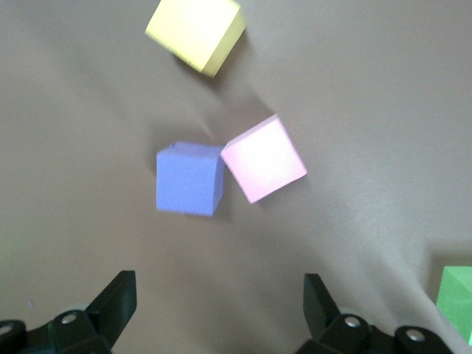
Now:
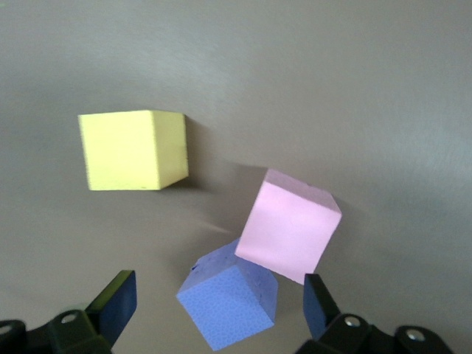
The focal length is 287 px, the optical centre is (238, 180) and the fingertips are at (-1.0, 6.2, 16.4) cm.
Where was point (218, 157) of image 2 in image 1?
[245, 79]
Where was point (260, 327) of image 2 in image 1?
[201, 212]
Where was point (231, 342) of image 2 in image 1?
[174, 209]
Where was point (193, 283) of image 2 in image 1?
[175, 153]
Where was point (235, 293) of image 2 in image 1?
[201, 179]
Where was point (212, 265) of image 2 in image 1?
[193, 150]
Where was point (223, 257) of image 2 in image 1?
[204, 151]
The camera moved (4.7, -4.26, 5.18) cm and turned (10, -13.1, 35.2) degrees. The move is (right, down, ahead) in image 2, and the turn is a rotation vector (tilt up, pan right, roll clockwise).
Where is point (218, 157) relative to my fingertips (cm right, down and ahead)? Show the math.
Same point in image 1: (245, 79)
Lens distortion: small
Corrected for the turn = (245, 79) rotated by (-10, 13.1, -35.2) degrees = (263, 124)
Shift in x = 263 - 218 = 45 px
Pixels from centre = 263 - 238 = 25 px
Depth = (focal length × move right - pixels from centre × move ahead) / shift = (287 × 4.7 - 25 × 5.18) / 45 = (1348.9 - 129.5) / 45 = 1219.4 / 45 = 27.1 cm
Right of the camera = (x - centre x) × depth / focal length = (218 - 238) × 27.1 / 287 = -1.9 cm
Down from the camera = (y - centre y) × depth / focal length = (157 - 180) × 27.1 / 287 = -2.2 cm
Offset = (right, down, depth) - fingertips = (-1.9, -2.2, 27.1) - (-1.0, 6.2, 16.4) = (-0.9, -8.4, 10.7) cm
Would the fingertips close on that exact spot? no
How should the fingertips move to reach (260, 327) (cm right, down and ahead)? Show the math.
Same point in image 1: (201, 212)
Lens distortion: small
Corrected for the turn = (201, 212) rotated by (-10, 13.1, -35.2) degrees = (305, 258)
Shift in y = 258 - 327 = -69 px
Pixels from centre = 258 - 180 = 78 px
Depth = (focal length × move down - pixels from centre × move ahead) / shift = (287 × (-4.26) - 78 × 5.18) / (-69) = (-1222.62 - 404.04) / (-69) = -1626.66 / (-69) = 23.6 cm
Right of the camera ≈ 1.9 cm
Down from the camera ≈ 12.3 cm
Offset = (right, down, depth) - fingertips = (1.9, 12.3, 23.6) - (-1.0, 6.2, 16.4) = (2.9, 6.1, 7.2) cm
Would the fingertips close on that exact spot? no
